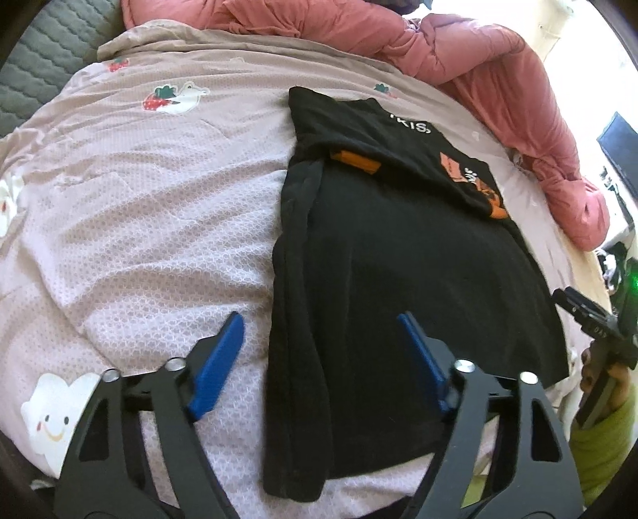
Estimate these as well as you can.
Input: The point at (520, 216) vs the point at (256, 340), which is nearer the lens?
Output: The point at (256, 340).
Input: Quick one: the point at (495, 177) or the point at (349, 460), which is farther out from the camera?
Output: The point at (495, 177).
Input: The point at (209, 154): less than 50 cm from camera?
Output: Yes.
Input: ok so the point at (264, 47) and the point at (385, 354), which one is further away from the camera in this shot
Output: The point at (264, 47).
